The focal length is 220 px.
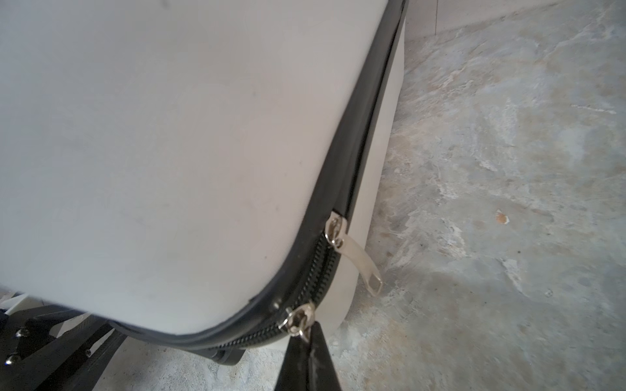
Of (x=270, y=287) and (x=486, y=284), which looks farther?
(x=486, y=284)

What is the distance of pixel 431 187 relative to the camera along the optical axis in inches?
8.19

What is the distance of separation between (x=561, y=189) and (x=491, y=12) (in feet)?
1.034

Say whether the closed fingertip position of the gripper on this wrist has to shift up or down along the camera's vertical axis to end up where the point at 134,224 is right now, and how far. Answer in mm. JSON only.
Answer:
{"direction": "up", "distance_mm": 48}

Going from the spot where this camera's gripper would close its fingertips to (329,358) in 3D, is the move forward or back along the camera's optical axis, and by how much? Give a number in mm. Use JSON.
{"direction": "back", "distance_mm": 25}

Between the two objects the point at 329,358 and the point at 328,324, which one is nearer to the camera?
the point at 329,358

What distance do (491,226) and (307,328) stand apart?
0.567ft

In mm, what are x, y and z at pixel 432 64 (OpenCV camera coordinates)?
(182, -190, 304)

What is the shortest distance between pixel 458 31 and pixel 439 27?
0.189ft

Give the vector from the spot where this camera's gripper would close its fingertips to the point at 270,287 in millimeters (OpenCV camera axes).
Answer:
(-10, -25, -17)

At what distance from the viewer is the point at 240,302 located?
0.074 meters

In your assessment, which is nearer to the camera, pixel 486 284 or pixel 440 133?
pixel 486 284

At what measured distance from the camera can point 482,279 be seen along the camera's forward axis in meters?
0.155

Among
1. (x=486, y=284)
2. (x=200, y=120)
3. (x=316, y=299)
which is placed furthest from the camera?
(x=486, y=284)

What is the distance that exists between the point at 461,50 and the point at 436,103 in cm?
10.4

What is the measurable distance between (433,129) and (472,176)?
0.072 metres

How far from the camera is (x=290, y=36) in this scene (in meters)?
0.066

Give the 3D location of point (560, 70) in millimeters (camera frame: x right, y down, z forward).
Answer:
(258, -131, 219)

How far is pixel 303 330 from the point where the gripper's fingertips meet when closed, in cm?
1.5

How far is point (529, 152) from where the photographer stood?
189 millimetres

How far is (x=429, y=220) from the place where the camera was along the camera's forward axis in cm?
19.2

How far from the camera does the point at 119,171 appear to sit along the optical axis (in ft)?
0.142

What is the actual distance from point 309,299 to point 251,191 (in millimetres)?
52

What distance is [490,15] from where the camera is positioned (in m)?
0.326

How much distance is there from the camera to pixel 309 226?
0.084 metres

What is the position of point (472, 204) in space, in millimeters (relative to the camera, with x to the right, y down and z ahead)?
(145, -4, 185)

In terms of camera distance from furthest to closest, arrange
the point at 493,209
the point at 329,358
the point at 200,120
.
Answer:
the point at 493,209 → the point at 329,358 → the point at 200,120
